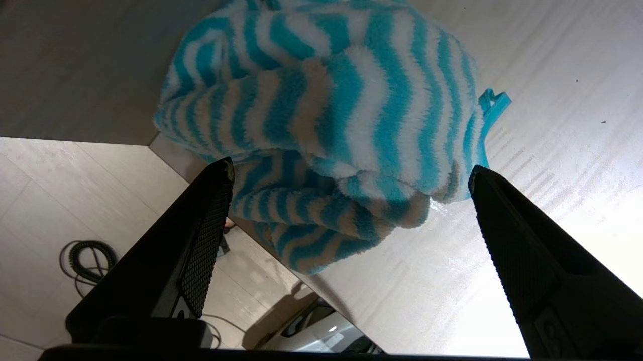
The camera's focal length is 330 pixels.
Of pixel <41, 324> and pixel <622, 255>, the one farther from the camera is pixel <41, 324>.
Pixel <104, 244> lies at roughly 109.0 cm from the camera.
A straight line from pixel <57, 208> to pixel <63, 304> would be 35.4 cm long.
From pixel <4, 293> to pixel <104, 244> it is 45.8 cm.
The image puts pixel <4, 293> at a depth of 116.2 cm.
From the viewpoint of this photo, pixel <63, 304> is 114.8 cm away.
Relative to the camera, pixel <57, 208> sits at a depth of 108.3 cm.
